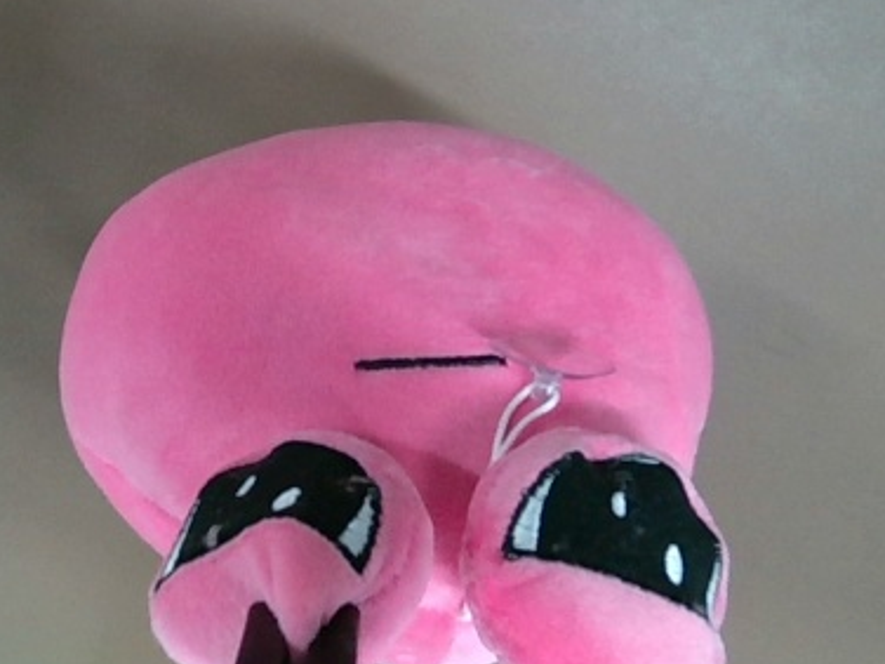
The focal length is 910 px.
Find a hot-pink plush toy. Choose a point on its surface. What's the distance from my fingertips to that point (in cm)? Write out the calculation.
Where the fingertips would meet: pixel (303, 653), depth ≈ 16.4 cm
Hot-pink plush toy: pixel (387, 366), depth ≈ 23.5 cm
Forward = object depth - fingertip depth = 23.5 - 16.4 = 7.1 cm
Right of the fingertips ≈ 1.7 cm
Down from the fingertips ≈ -4.8 cm
Total distance = √(forward² + right² + down²) = √(7.1² + 1.7² + (-4.8)²) = 8.7 cm
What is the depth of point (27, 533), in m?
0.564
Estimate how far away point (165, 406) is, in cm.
24.3
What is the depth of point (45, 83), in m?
0.462
